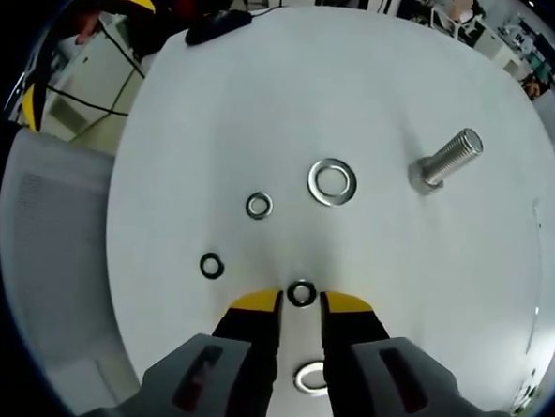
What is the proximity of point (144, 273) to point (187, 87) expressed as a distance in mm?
195

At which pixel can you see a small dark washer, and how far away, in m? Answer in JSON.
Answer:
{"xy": [301, 293], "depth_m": 0.122}

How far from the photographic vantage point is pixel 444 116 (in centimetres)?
14.6

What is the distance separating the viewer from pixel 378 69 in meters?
0.166

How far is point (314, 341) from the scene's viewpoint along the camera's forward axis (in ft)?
0.370

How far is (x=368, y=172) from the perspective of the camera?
5.41 inches

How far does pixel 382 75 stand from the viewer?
0.163 metres

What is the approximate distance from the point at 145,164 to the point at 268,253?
144mm

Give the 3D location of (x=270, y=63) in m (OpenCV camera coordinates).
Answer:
(-0.011, -0.158, 0.176)

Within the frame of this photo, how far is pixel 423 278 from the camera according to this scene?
11.4 cm

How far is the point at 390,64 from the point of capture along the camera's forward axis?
0.553 feet

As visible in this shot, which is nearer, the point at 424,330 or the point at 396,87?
the point at 424,330

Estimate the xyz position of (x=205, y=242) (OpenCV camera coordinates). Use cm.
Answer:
(-5.2, 2.5, 13.6)

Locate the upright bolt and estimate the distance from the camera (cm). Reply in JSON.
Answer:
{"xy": [445, 162], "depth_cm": 9.3}

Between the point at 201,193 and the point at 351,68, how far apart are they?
0.199m

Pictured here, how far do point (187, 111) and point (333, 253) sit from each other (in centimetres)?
18.5

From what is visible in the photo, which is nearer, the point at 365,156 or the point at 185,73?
the point at 365,156

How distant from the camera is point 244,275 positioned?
0.128 metres

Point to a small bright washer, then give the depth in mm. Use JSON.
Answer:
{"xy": [260, 205], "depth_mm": 139}

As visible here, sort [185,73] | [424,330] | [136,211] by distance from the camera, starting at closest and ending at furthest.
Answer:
[424,330], [136,211], [185,73]

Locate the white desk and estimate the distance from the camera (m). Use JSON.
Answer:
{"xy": [174, 146], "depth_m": 0.159}
